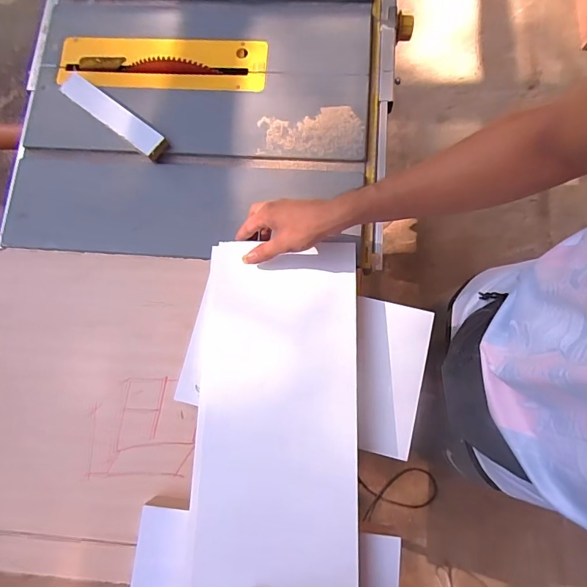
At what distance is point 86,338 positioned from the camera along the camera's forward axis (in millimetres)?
600

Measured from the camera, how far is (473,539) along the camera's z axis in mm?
1213

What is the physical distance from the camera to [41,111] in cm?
66.9

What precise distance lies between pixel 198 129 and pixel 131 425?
0.461m

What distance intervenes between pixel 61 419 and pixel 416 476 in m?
1.080

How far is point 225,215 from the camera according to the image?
0.635 meters

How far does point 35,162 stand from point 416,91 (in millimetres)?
1314

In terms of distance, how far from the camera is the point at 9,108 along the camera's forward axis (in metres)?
1.636

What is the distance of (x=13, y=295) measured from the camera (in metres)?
0.623

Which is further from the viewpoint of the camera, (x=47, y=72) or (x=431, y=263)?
(x=431, y=263)

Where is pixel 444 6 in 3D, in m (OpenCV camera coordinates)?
(0.567, -1.077, 1.542)

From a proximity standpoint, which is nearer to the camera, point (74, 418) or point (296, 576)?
point (296, 576)

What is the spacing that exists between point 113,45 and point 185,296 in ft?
1.453

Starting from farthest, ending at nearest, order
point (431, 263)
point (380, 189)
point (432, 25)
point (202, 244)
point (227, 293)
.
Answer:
1. point (432, 25)
2. point (431, 263)
3. point (202, 244)
4. point (227, 293)
5. point (380, 189)

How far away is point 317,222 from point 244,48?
0.406 m

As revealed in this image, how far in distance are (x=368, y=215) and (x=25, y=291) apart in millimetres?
519

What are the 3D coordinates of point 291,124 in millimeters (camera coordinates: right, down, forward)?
(-3, -269, 656)

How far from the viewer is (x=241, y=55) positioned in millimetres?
683

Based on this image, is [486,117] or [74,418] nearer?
[74,418]

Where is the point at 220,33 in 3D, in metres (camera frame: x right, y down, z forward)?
(-0.124, -0.444, 0.702)

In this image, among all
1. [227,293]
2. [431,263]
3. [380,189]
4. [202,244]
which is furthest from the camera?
[431,263]

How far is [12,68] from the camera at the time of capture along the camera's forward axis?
1633mm

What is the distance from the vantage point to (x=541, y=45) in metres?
1.413
